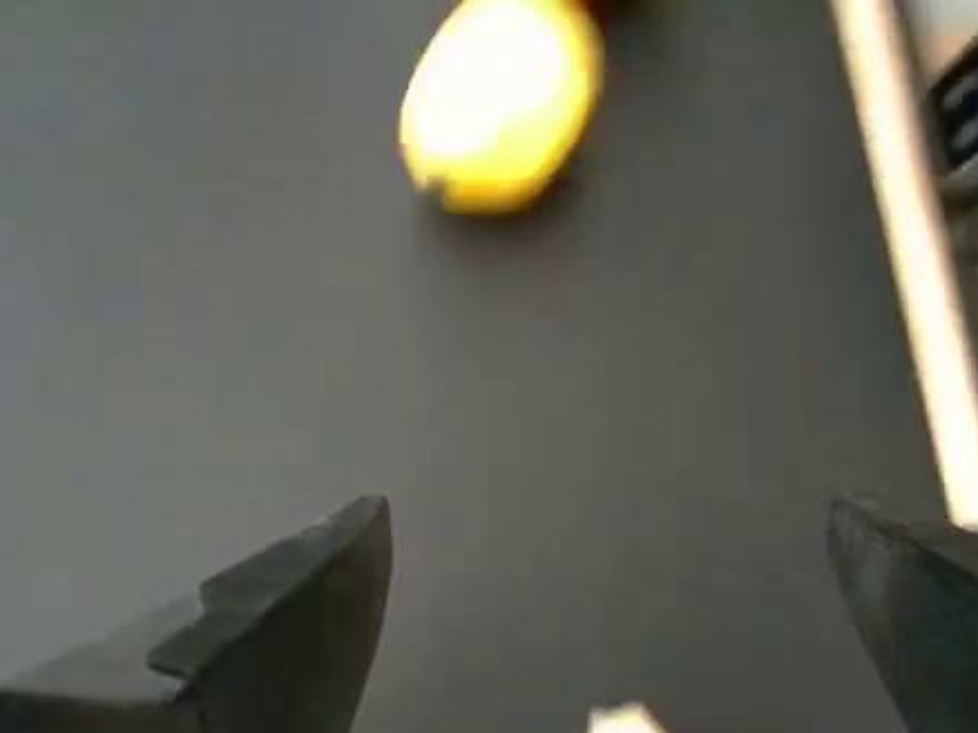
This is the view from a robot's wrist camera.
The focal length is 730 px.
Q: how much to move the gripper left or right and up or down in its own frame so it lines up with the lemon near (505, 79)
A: 0.020 m to the left, 0.074 m up
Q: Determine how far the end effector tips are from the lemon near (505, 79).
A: 0.154 m
